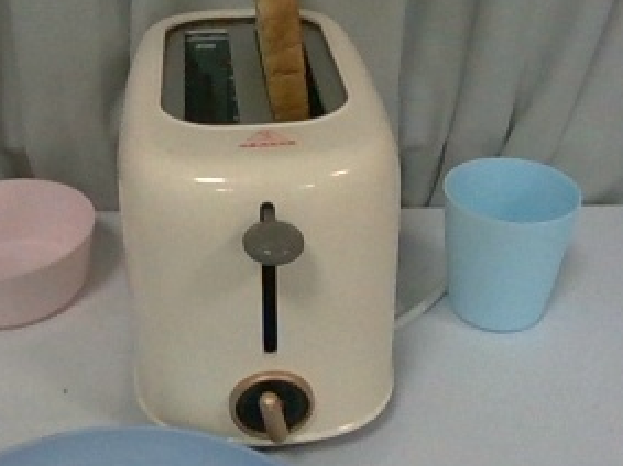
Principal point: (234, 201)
With axes x right, y up, z backward, give the vector in cm that goes from the camera to the cream toaster. -> (1.0, -0.8, -35.2)
